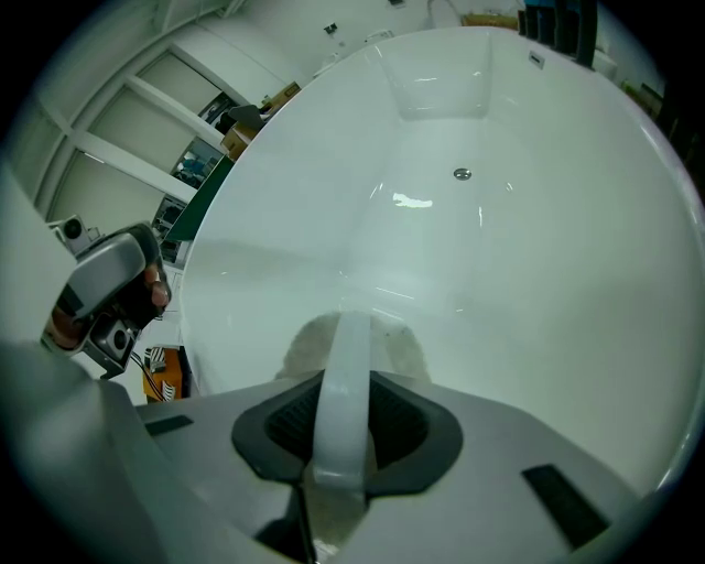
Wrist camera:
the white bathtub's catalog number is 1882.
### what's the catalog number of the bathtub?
the bathtub's catalog number is 1882.

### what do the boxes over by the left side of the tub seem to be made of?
they look like they're made of cardboard.

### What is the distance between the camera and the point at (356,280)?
around 56.6 centimeters

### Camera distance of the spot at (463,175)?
around 47.5 centimeters

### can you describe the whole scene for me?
a fisheye view looks down into a big, glossy white bathtub, with a grey and black gripper reaching in from the bottom. on the left there's a shiny mirror-like piece with small camera-like devices near it. behind that are some boxes, a green panel and large windows in a bright room.

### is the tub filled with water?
no, the tub looks empty.

